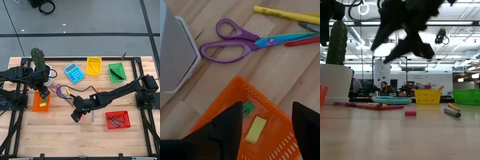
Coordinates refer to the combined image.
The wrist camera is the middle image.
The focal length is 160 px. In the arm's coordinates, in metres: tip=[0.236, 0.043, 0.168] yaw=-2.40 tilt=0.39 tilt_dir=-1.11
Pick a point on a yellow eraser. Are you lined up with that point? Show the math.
Yellow eraser: pixel (256, 129)
Where the gripper would land: (250, 96)
Gap right in the image ≈ 0.011 m
Gap up in the image ≈ -0.058 m
Image right, in the arm's axes = (cos(yaw), sin(yaw)) = (cos(-2.40), sin(-2.40)) = (-0.737, -0.675)
Image up, in the arm's axes = (-sin(yaw), cos(yaw)) = (0.675, -0.737)
Move = gap right * image right + gap up * image up = 0.011 * (-0.737, -0.675) + (-0.058) * (0.675, -0.737) = (-0.047, 0.035) m
New position = tip + move = (0.236, 0.043) + (-0.047, 0.035) = (0.189, 0.078) m
Length of the move = sqrt((-0.047)^2 + 0.035^2) = 0.059 m
Lined up (within 0.02 m)? 0.059 >= 0.02, so no
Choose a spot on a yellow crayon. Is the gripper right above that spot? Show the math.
Yellow crayon: pixel (291, 15)
Where the gripper would land: (250, 96)
Gap right in the image ≈ 0.072 m
Gap up in the image ≈ 0.140 m
Image right, in the arm's axes = (cos(yaw), sin(yaw)) = (cos(-2.40), sin(-2.40)) = (-0.737, -0.675)
Image up, in the arm's axes = (-sin(yaw), cos(yaw)) = (0.675, -0.737)
Move = gap right * image right + gap up * image up = 0.072 * (-0.737, -0.675) + 0.140 * (0.675, -0.737) = (0.041, -0.152) m
New position = tip + move = (0.236, 0.043) + (0.041, -0.152) = (0.277, -0.109) m
Length of the move = sqrt(0.041^2 + (-0.152)^2) = 0.157 m
Lined up (within 0.02 m)? 0.157 >= 0.02, so no
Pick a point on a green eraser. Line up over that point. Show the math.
Green eraser: pixel (247, 109)
Where the gripper would land: (250, 96)
Gap right in the image ≈ -0.005 m
Gap up in the image ≈ -0.021 m
Image right, in the arm's axes = (cos(yaw), sin(yaw)) = (cos(-2.40), sin(-2.40)) = (-0.737, -0.675)
Image up, in the arm's axes = (-sin(yaw), cos(yaw)) = (0.675, -0.737)
Move = gap right * image right + gap up * image up = -0.005 * (-0.737, -0.675) + (-0.021) * (0.675, -0.737) = (-0.010, 0.019) m
New position = tip + move = (0.236, 0.043) + (-0.010, 0.019) = (0.226, 0.062) m
Length of the move = sqrt((-0.010)^2 + 0.019^2) = 0.021 m
Lined up before moving (within 0.02 m)? 0.021 >= 0.02, so no
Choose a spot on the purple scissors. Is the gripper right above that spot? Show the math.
Purple scissors: pixel (239, 39)
Where the gripper would land: (250, 96)
Gap right in the image ≈ -0.018 m
Gap up in the image ≈ 0.098 m
Image right, in the arm's axes = (cos(yaw), sin(yaw)) = (cos(-2.40), sin(-2.40)) = (-0.737, -0.675)
Image up, in the arm's axes = (-sin(yaw), cos(yaw)) = (0.675, -0.737)
Move = gap right * image right + gap up * image up = -0.018 * (-0.737, -0.675) + 0.098 * (0.675, -0.737) = (0.079, -0.060) m
New position = tip + move = (0.236, 0.043) + (0.079, -0.060) = (0.315, -0.017) m
Length of the move = sqrt(0.079^2 + (-0.060)^2) = 0.099 m
Lined up (within 0.02 m)? 0.099 >= 0.02, so no
